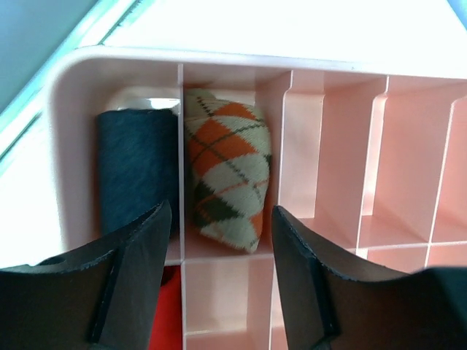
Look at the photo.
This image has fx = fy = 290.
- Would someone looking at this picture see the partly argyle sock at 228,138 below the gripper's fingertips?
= no
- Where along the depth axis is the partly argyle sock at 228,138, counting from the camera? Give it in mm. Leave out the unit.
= 173
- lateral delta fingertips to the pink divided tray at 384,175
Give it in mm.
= right: 140
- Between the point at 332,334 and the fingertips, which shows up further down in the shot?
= the point at 332,334
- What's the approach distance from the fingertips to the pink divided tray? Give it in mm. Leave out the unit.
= 81
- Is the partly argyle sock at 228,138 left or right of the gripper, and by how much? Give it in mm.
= right: 3
